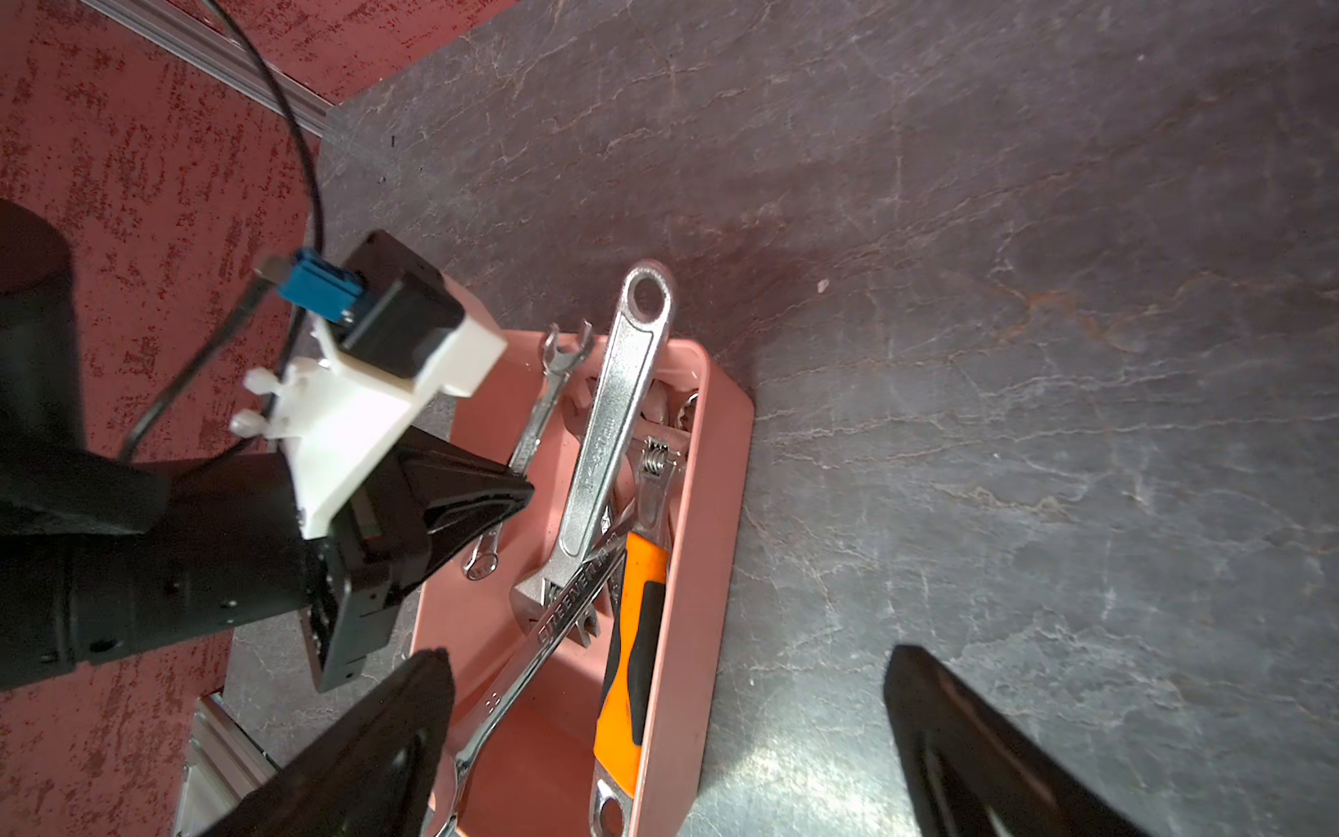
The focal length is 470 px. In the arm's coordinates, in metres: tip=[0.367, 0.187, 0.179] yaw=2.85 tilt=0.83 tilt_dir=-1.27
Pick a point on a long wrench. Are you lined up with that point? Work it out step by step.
Long wrench: pixel (639, 333)
Going straight down, the gripper lands at: (839, 581)
Gap right in the picture ≈ -0.057 m
Gap up in the picture ≈ 0.102 m
Picture right, in the arm's axes = (cos(yaw), sin(yaw)) = (cos(2.85), sin(2.85)) = (-0.958, 0.287)
Picture up, in the arm's axes = (-sin(yaw), cos(yaw)) = (-0.287, -0.958)
Move = gap right × picture right + gap up × picture up = -0.057 × (-0.958, 0.287) + 0.102 × (-0.287, -0.958) = (0.025, -0.114) m
Goal = tip + move = (0.367, 0.187) + (0.025, -0.114) = (0.392, 0.073) m
Distance to move = √(0.025² + (-0.114)²) = 0.117 m
Lined up (within 0.02 m)? 0.117 ≥ 0.02, so no
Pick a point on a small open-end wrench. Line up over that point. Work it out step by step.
Small open-end wrench: pixel (560, 361)
Going straight down, the gripper lands at: (839, 581)
Gap right in the picture ≈ -0.106 m
Gap up in the picture ≈ 0.099 m
Picture right, in the arm's axes = (cos(yaw), sin(yaw)) = (cos(2.85), sin(2.85)) = (-0.958, 0.287)
Picture up, in the arm's axes = (-sin(yaw), cos(yaw)) = (-0.287, -0.958)
Move = gap right × picture right + gap up × picture up = -0.106 × (-0.958, 0.287) + 0.099 × (-0.287, -0.958) = (0.073, -0.125) m
Goal = tip + move = (0.367, 0.187) + (0.073, -0.125) = (0.440, 0.062) m
Distance to move = √(0.073² + (-0.125)²) = 0.145 m
Lined up already (within 0.02 m)? 0.145 ≥ 0.02, so no
